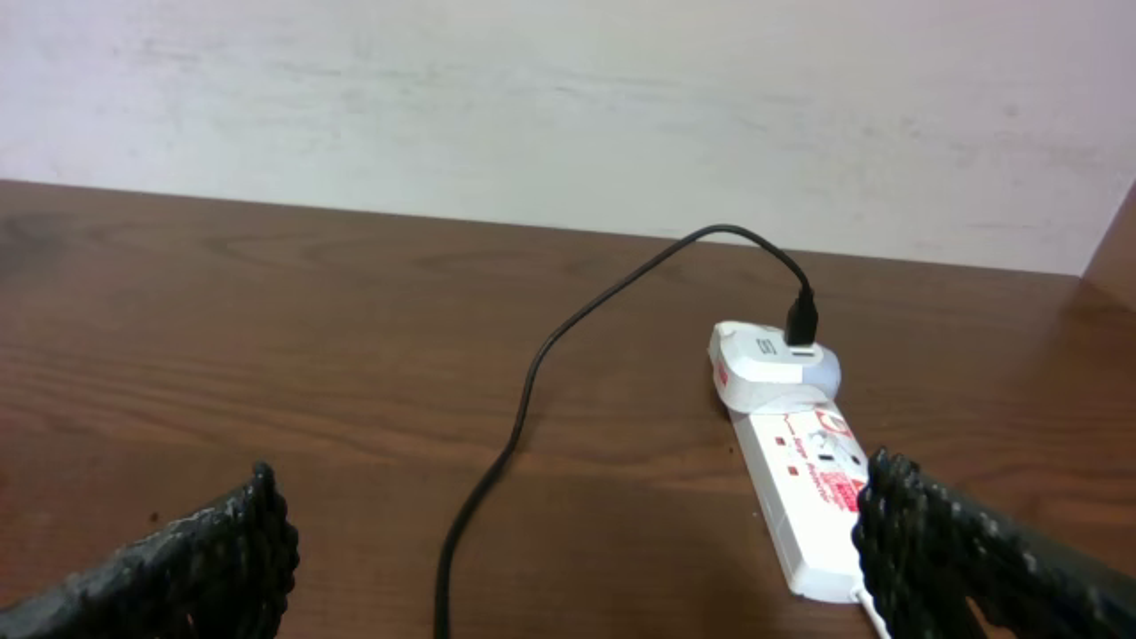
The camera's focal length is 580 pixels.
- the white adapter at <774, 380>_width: 5.9 cm
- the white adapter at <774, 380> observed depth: 32.4 cm
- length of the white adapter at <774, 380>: 15.3 cm
